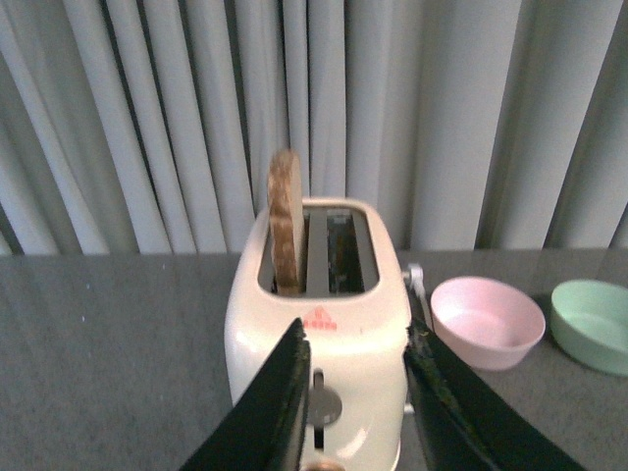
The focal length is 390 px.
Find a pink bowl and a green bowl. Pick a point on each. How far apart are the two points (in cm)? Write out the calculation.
Pink bowl: at (487, 321), depth ≈ 46.7 cm
Green bowl: at (590, 308), depth ≈ 47.1 cm
Gap across the image ≈ 12.9 cm
Depth gap = 47.1 - 46.7 = 0.4 cm
Distance = √(gap across the image² + depth gap²) = √(12.9² + 0.4²) = 12.9 cm
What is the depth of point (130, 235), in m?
0.623
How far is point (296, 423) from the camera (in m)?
0.078
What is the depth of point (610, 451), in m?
0.332
